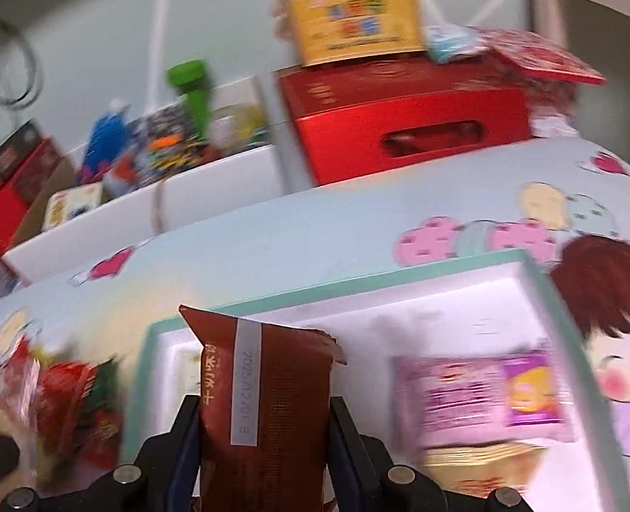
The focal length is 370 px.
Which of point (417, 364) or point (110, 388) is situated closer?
point (417, 364)

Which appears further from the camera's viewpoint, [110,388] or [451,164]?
[451,164]

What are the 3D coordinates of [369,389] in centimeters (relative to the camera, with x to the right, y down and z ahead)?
(3.6, 8.3, 22.0)

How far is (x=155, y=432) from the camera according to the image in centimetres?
21.5

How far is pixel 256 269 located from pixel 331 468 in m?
0.237

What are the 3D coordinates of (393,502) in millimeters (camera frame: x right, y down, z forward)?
(19, 52, 66)

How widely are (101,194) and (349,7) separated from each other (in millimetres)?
481

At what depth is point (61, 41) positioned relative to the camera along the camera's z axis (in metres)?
0.466

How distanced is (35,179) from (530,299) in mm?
727

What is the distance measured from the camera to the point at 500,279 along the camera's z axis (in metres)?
0.259

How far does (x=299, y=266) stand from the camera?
0.309m

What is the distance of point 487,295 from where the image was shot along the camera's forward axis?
253 millimetres

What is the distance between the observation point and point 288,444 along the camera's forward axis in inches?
3.73

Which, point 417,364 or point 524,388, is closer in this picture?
point 524,388

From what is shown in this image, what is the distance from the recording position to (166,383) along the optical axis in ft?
0.797

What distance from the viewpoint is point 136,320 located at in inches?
11.64

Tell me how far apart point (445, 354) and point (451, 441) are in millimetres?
76

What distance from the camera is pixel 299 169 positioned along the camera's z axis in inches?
21.15

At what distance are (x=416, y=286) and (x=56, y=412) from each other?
0.913ft

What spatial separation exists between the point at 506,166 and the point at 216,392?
37.6cm

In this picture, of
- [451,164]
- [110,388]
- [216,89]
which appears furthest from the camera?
[216,89]

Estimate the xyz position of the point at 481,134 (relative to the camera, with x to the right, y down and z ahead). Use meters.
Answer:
(0.226, -0.168, 0.442)

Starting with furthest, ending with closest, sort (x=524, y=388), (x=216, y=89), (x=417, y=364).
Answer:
1. (x=216, y=89)
2. (x=417, y=364)
3. (x=524, y=388)
